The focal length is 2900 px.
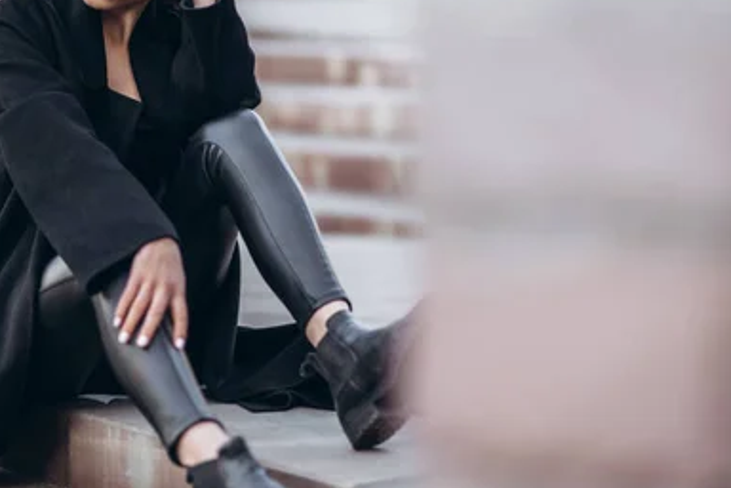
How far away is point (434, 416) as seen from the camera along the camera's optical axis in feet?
6.74

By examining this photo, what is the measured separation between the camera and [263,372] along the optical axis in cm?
540

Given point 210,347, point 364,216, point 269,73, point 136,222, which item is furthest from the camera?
point 269,73

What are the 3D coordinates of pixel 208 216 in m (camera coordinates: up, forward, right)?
(0.05, 5.24, -0.28)

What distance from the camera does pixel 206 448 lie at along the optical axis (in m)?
4.30

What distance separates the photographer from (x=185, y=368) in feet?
14.6

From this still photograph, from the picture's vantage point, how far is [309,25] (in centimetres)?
1478

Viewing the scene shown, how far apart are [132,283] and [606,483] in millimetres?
2588

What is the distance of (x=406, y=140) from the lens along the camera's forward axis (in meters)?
11.3

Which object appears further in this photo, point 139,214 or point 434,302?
point 139,214

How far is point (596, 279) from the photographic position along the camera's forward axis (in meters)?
1.87

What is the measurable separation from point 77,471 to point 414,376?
1.09 metres

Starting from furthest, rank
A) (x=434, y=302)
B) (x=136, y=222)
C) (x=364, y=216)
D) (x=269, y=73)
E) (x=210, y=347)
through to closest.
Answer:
(x=269, y=73)
(x=364, y=216)
(x=210, y=347)
(x=136, y=222)
(x=434, y=302)

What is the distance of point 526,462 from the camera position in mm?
1956

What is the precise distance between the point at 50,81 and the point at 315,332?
629 mm

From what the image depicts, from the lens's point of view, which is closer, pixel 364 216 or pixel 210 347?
pixel 210 347

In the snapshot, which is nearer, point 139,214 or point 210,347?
point 139,214

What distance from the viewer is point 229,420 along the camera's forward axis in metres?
5.20

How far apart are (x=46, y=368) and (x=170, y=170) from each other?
43 centimetres

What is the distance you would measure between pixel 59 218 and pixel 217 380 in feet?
3.00

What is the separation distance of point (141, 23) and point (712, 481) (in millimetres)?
3599

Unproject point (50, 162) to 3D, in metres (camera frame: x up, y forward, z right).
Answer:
(0.13, 4.67, -0.51)

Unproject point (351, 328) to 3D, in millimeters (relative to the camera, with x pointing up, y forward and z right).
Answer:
(-139, 4773, -24)
